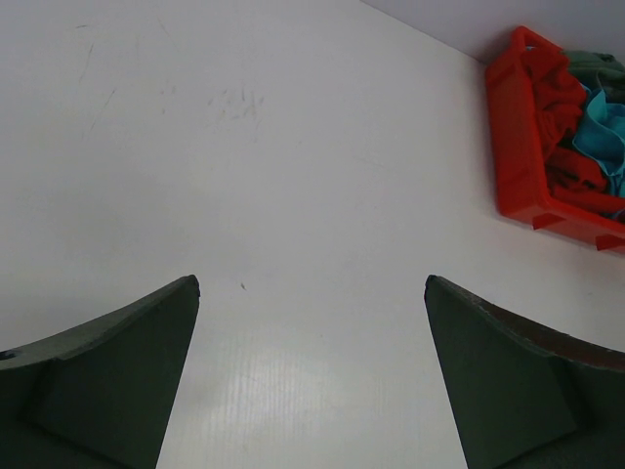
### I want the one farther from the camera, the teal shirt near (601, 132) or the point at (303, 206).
the teal shirt near (601, 132)

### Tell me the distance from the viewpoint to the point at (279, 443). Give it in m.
0.323 m

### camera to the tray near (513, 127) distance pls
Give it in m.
0.524 m

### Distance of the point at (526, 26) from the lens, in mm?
550 mm

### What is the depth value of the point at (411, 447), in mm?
374 mm

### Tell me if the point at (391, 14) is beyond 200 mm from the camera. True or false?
true

